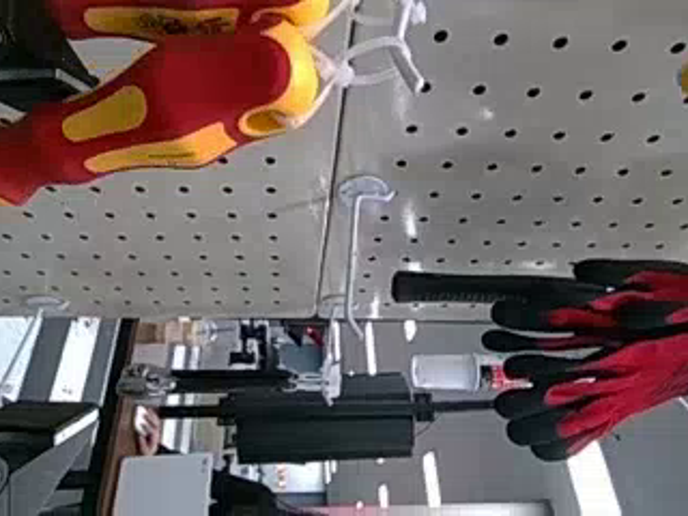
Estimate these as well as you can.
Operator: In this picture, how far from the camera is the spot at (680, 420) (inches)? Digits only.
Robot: 101.8
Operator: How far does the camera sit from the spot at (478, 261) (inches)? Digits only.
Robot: 15.9
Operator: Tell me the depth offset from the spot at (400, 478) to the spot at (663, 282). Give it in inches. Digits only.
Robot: -114.2
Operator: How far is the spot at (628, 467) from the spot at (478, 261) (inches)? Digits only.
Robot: 114.1
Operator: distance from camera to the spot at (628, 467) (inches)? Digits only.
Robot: 104.0
